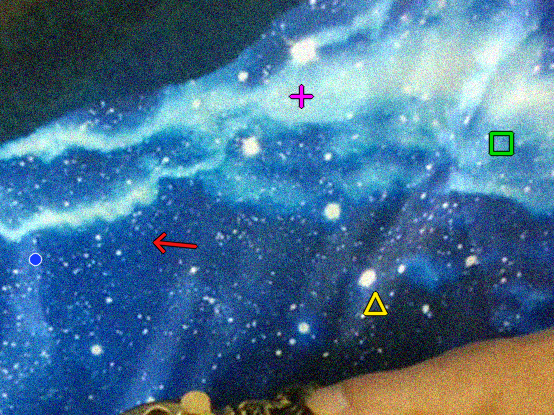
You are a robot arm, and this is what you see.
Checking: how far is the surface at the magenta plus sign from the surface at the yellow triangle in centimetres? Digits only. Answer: 11.0
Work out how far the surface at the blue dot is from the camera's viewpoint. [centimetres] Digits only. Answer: 36.1
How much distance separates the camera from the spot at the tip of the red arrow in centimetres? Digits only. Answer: 37.0
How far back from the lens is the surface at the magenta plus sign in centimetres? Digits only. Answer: 36.9
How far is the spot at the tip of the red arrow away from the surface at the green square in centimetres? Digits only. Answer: 17.2
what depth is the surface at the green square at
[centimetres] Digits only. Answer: 38.9
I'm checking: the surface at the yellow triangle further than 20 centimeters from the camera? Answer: yep
